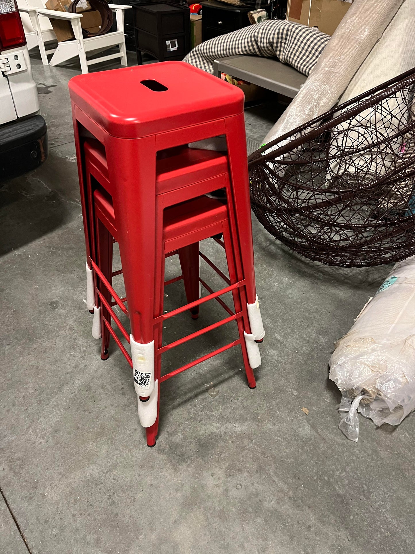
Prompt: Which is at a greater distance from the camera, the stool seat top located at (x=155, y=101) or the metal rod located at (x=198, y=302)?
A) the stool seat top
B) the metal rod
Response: B) the metal rod

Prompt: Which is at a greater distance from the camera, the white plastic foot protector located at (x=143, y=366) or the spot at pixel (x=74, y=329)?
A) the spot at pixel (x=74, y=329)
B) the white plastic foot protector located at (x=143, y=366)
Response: A) the spot at pixel (x=74, y=329)

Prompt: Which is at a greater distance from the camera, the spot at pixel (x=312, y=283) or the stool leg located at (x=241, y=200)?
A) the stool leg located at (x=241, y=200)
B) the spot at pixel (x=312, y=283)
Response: B) the spot at pixel (x=312, y=283)

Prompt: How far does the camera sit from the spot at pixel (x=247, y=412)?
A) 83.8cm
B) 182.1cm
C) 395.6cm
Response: B) 182.1cm

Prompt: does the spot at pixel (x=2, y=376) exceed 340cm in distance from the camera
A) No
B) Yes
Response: A) No

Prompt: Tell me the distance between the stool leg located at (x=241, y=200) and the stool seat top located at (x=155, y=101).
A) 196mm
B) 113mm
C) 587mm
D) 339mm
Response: D) 339mm

